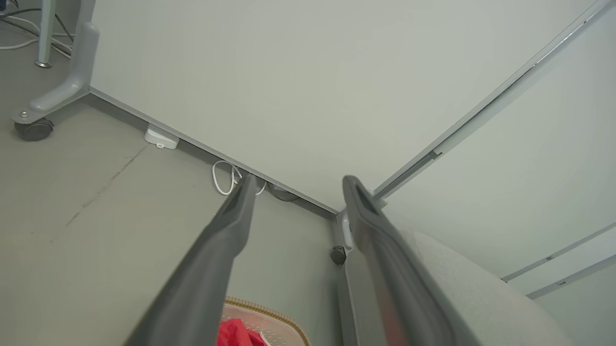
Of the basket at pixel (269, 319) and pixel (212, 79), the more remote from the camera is pixel (212, 79).
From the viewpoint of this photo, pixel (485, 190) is 90cm away.
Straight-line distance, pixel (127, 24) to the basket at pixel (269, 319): 73cm.
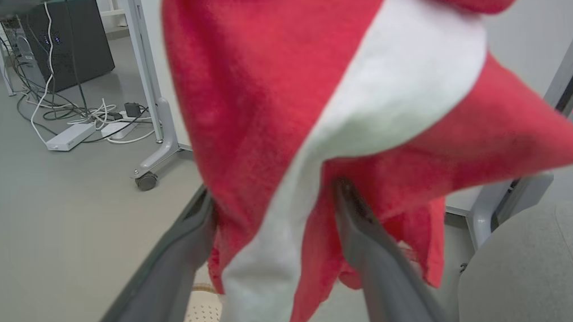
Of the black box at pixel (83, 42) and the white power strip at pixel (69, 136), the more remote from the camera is the black box.
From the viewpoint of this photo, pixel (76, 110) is 135cm away.
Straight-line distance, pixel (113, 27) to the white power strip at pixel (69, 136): 190cm.
